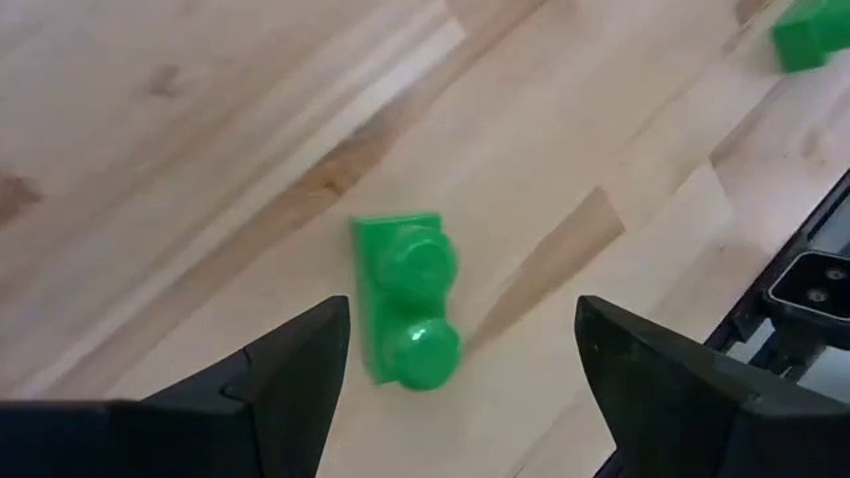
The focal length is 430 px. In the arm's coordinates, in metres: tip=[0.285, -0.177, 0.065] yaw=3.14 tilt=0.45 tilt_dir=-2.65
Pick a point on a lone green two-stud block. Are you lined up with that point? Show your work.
Lone green two-stud block: pixel (405, 302)
Spot straight below the gripper: (407, 281)
Gap right in the picture ≈ 0.001 m
Gap up in the picture ≈ -0.008 m
Picture right, in the arm's axes = (cos(yaw), sin(yaw)) = (cos(3.14), sin(3.14)) = (-1.000, 0.002)
Picture up, in the arm's axes = (-sin(yaw), cos(yaw)) = (-0.002, -1.000)
Move = gap right * picture right + gap up * picture up = 0.001 * (-1.000, 0.002) + (-0.008) * (-0.002, -1.000) = (-0.001, 0.008) m
Target = tip + move = (0.285, -0.177) + (-0.001, 0.008) = (0.284, -0.169) m
Length of the move = sqrt((-0.001)^2 + 0.008^2) = 0.008 m
Lined up (within 0.02 m)? 0.008 < 0.02, so yes
